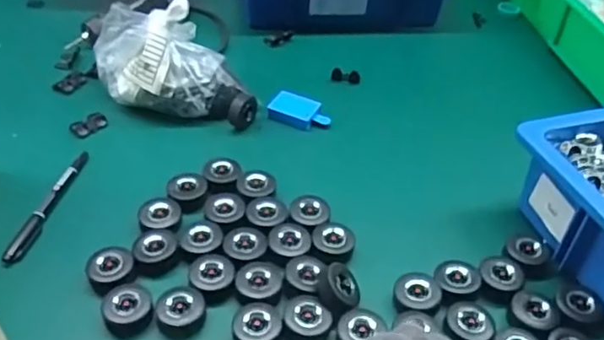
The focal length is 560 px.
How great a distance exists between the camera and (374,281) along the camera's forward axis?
49.8 cm

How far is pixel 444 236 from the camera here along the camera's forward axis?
21.41 inches

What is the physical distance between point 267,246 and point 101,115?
0.264m

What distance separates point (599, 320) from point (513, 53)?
17.04 inches

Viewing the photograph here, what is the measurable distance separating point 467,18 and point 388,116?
270mm

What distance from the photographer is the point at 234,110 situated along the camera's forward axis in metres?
0.595

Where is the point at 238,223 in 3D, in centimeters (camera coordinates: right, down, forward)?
(-5.7, 4.7, 49.7)

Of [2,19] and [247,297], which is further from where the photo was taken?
[2,19]

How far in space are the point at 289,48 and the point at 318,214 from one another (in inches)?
12.02

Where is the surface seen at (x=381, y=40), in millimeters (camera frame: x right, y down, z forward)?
(109, -177, 764)

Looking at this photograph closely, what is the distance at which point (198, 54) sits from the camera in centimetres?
61.3

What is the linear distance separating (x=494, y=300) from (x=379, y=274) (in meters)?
0.101

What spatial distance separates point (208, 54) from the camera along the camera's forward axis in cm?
61.9

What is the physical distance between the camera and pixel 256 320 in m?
0.423

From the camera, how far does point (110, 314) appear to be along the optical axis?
421 millimetres

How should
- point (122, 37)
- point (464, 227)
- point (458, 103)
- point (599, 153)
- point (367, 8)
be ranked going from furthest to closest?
point (367, 8) → point (458, 103) → point (122, 37) → point (464, 227) → point (599, 153)

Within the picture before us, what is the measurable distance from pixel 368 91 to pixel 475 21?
247mm

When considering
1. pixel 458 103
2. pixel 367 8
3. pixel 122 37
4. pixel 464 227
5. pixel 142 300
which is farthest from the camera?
pixel 367 8

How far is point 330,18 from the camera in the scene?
30.55 inches

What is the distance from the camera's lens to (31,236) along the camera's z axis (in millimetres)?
485

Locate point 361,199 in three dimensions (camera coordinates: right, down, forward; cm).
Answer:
(6.1, 3.0, 57.5)

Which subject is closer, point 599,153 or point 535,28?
point 599,153

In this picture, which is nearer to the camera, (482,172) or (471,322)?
(471,322)
